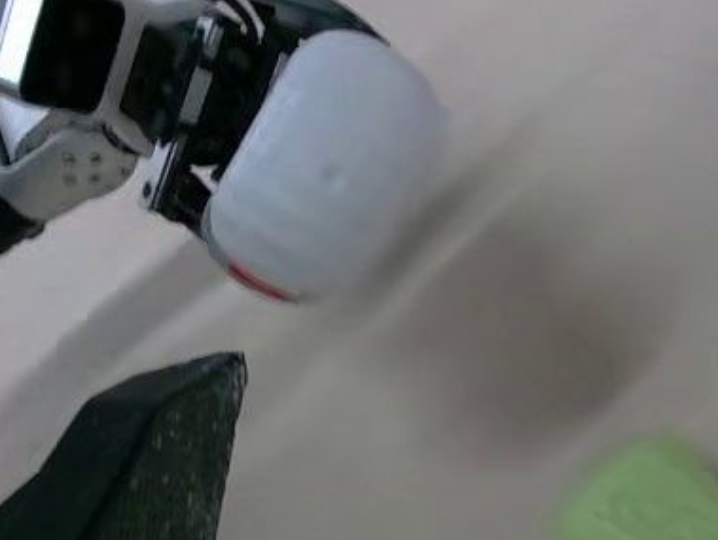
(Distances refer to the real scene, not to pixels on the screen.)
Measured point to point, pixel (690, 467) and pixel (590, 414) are 0.049 m apart.
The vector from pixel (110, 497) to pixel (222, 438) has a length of 0.032 m.
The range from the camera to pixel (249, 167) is 0.176 m.
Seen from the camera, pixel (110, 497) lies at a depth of 0.063 m.
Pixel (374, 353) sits 0.304 m from the camera.
